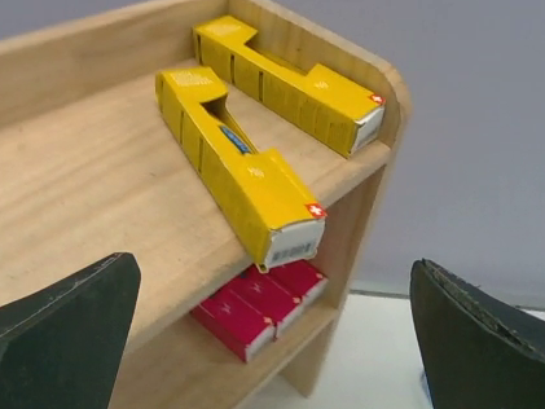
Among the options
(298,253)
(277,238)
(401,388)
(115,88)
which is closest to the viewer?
(277,238)

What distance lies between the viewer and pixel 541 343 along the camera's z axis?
3.26 inches

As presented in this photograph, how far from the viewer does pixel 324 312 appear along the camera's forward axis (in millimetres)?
517

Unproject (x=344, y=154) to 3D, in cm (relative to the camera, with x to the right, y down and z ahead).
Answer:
(5.1, -3.5, 35.4)

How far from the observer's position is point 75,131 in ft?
1.133

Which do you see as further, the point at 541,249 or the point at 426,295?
the point at 541,249

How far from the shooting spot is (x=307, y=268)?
1.670 feet

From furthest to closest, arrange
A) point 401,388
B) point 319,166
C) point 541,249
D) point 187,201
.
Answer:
point 541,249 > point 401,388 > point 319,166 > point 187,201

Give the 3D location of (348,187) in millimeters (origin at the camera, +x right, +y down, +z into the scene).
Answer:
(53, -12, 349)

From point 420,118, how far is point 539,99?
0.138 meters

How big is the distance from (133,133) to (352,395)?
0.496 m

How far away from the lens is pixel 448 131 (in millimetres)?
620

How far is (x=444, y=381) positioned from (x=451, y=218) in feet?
2.127

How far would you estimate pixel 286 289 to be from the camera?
490 mm

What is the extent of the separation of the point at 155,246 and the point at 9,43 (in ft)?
0.528

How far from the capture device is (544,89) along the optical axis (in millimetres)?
574

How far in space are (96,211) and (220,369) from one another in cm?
22.8

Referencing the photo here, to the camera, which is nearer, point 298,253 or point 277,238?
point 277,238

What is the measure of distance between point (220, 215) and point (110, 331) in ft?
0.581

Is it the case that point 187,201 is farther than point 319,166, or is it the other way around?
point 319,166

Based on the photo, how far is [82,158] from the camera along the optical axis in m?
0.328

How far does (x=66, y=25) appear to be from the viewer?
342 millimetres

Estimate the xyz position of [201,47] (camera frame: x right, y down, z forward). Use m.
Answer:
(-0.056, -0.124, 0.404)
